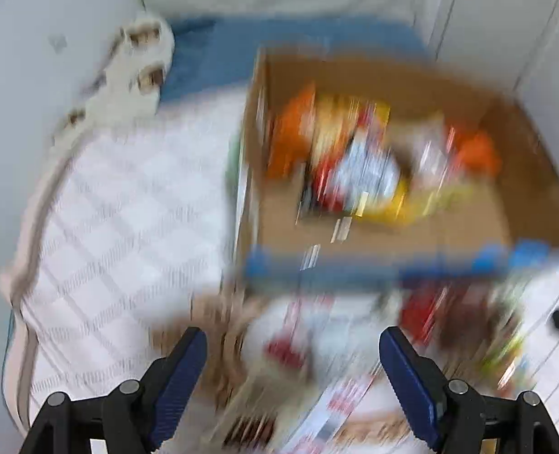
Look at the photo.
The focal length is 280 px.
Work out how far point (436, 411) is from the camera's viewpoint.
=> 5.6 cm
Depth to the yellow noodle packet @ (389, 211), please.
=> 27.4 cm
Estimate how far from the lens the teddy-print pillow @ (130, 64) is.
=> 96.8 cm
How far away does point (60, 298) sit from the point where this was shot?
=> 25.5 cm
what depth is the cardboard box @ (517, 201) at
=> 26.8 cm
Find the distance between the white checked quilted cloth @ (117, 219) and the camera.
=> 29.1 cm
